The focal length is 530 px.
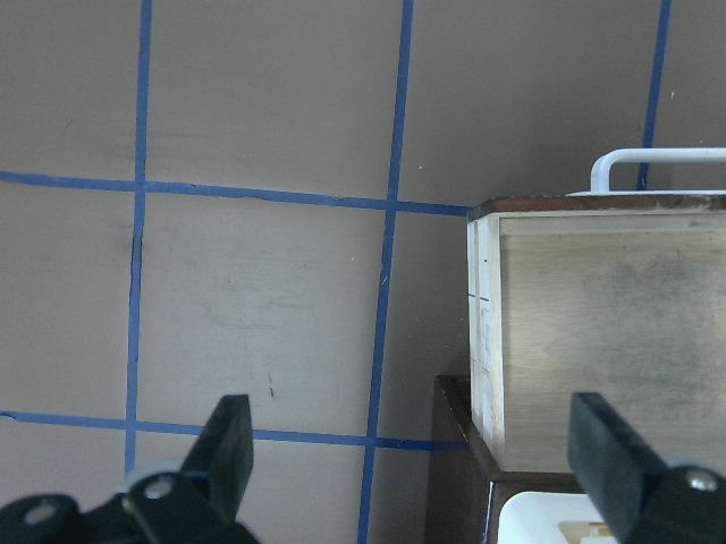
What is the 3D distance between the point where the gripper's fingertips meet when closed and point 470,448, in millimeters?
227

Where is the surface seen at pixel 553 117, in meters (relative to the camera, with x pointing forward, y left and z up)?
(0.501, -0.171, 0.145)

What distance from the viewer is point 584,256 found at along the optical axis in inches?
15.68

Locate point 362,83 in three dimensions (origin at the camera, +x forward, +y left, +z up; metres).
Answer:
(0.494, 0.009, 0.175)

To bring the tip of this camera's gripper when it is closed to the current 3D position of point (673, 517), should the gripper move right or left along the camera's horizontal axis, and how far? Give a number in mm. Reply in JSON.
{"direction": "right", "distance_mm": 37}

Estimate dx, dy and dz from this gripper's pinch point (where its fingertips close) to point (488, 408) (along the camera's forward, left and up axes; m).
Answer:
(0.207, -0.069, -0.057)

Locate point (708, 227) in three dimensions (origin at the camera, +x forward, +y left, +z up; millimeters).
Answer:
(359, -228, 29)

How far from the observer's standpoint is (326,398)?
0.523 m

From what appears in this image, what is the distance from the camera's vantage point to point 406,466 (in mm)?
532

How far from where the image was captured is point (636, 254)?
399 millimetres

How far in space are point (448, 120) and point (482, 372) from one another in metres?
0.245

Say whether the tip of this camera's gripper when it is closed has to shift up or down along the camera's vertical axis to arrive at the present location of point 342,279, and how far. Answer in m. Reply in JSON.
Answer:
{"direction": "up", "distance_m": 0.030}

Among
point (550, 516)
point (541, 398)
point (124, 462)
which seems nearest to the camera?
point (550, 516)

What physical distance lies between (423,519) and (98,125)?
0.497 m

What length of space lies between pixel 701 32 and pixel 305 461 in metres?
0.562

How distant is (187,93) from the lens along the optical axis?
0.491 meters

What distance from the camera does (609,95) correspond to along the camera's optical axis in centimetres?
50.0

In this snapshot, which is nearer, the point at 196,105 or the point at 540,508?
the point at 540,508

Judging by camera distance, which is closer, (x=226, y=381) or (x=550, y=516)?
(x=550, y=516)

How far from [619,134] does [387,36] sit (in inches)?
9.39

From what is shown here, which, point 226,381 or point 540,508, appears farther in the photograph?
point 226,381

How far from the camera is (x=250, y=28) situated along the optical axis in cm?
48.6

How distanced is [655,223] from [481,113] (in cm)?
19.5

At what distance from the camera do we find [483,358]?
374 mm

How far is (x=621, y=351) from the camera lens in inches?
15.68

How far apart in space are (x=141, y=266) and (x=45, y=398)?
0.163m

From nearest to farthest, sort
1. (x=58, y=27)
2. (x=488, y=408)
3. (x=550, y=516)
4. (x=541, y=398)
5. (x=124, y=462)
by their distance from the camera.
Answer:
(x=550, y=516)
(x=488, y=408)
(x=541, y=398)
(x=58, y=27)
(x=124, y=462)
